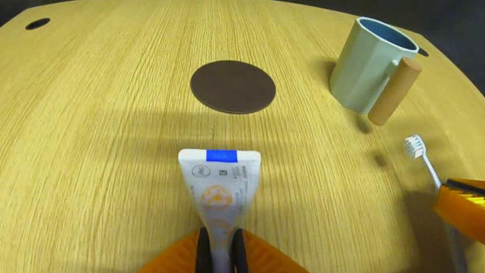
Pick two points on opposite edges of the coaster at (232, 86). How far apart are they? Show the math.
True span ≈ 9.1 cm
Opposite edges: (190, 87), (275, 87)
Apparent span = 275 - 190 = 85 px
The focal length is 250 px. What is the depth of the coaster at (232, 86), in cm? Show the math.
Depth = focal length × true span / apparent span = 250 × 9.1 / 85 = 26.8 cm
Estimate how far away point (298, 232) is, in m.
0.163
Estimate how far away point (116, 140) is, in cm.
20.6
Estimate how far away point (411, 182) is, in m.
0.196
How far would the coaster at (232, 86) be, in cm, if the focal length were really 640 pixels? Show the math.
Depth = focal length × true span / apparent span = 640 × 9.1 / 85 = 68.5 cm
